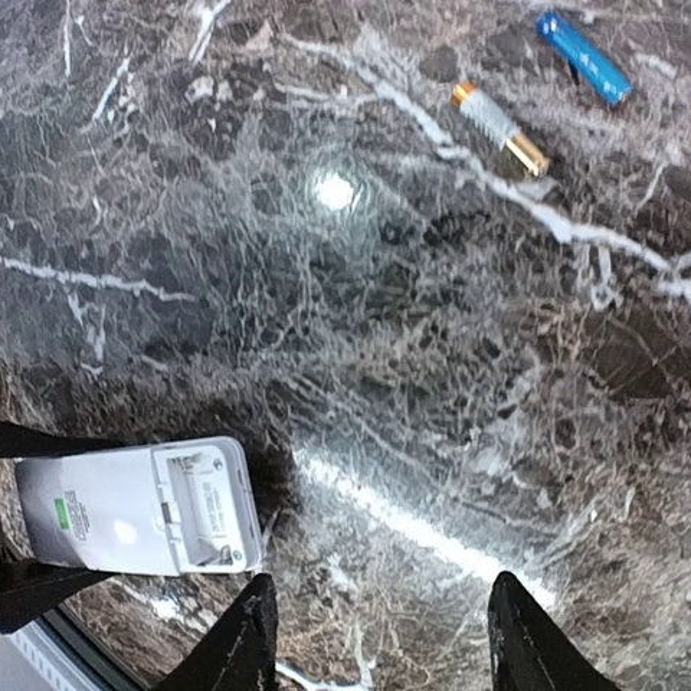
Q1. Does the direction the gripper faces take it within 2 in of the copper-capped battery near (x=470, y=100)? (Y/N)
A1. N

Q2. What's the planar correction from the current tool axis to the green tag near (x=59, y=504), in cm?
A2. left 15.0 cm, then down 6.0 cm

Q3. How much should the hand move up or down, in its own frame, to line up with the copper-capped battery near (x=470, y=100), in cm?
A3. up 9.7 cm

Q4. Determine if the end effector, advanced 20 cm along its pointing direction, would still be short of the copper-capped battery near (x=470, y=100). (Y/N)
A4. N

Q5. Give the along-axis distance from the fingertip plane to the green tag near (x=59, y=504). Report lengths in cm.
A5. 7.6 cm

